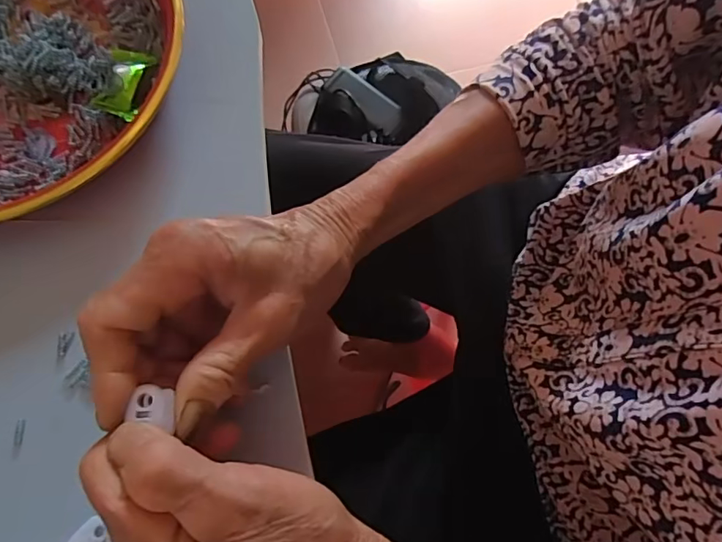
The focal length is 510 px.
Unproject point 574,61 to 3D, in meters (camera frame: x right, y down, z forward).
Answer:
(0.118, -0.116, 0.283)

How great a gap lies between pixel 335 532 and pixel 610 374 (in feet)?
0.544

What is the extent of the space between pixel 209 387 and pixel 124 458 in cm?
3.7

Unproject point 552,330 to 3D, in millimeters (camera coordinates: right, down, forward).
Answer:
(125, 39, 333)

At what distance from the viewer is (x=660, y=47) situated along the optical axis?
0.865 feet

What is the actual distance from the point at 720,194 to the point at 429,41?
1583 mm

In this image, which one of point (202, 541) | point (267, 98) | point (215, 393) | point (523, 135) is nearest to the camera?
point (202, 541)

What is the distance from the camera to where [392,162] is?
258 mm

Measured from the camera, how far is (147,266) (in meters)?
0.193

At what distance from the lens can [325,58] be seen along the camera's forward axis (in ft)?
4.926

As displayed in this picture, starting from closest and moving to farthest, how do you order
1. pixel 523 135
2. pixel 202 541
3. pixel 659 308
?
pixel 202 541, pixel 659 308, pixel 523 135

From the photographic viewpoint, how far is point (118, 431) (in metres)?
0.187

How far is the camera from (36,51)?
0.941ft

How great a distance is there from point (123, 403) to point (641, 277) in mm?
241

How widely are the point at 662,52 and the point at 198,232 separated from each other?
0.817ft

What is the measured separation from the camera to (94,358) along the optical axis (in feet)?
0.612

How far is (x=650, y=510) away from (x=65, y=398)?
28.8 centimetres

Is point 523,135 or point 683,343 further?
point 523,135

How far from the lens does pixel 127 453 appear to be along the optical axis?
180mm

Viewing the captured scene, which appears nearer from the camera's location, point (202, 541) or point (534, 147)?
point (202, 541)

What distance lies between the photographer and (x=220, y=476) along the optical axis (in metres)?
0.176

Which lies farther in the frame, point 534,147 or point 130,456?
point 534,147

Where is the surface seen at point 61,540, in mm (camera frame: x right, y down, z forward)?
(-135, 122, 230)
